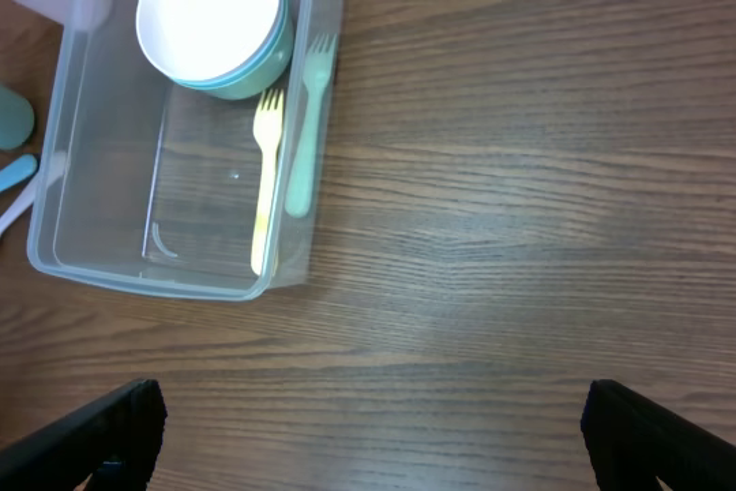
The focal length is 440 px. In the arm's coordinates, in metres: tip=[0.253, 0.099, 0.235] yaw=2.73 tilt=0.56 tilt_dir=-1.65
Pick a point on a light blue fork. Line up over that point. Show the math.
Light blue fork: at (320, 55)
Spot straight below the gripper: (432, 321)
Error right in the image ≈ -0.081 m
Error up in the image ≈ 0.200 m
Image right, in the arm's axes = (cos(yaw), sin(yaw)) = (cos(2.73), sin(2.73)) = (-0.916, 0.400)
Image up, in the arm's axes = (-sin(yaw), cos(yaw)) = (-0.400, -0.916)
Move = error right × image right + error up × image up = -0.081 × (-0.916, 0.400) + 0.200 × (-0.400, -0.916) = (-0.006, -0.216) m
Target = tip + move = (0.253, 0.099) + (-0.006, -0.216) = (0.247, -0.117) m
Distance to move = √((-0.006)² + (-0.216)²) = 0.216 m
Lined up before the move (within 0.02 m)? 0.216 ≥ 0.02, so no
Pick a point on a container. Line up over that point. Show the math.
Container: at (145, 217)
Spot straight below the gripper: (432, 321)
Error right in the image ≈ -0.259 m
Error up in the image ≈ 0.087 m
Image right, in the arm's axes = (cos(yaw), sin(yaw)) = (cos(2.73), sin(2.73)) = (-0.916, 0.400)
Image up, in the arm's axes = (-sin(yaw), cos(yaw)) = (-0.400, -0.916)
Move = error right × image right + error up × image up = -0.259 × (-0.916, 0.400) + 0.087 × (-0.400, -0.916) = (0.202, -0.183) m
Target = tip + move = (0.253, 0.099) + (0.202, -0.183) = (0.455, -0.084) m
Distance to move = √(0.202² + (-0.183)²) = 0.273 m
Lined up before the move (within 0.02 m)? 0.273 ≥ 0.02, so no
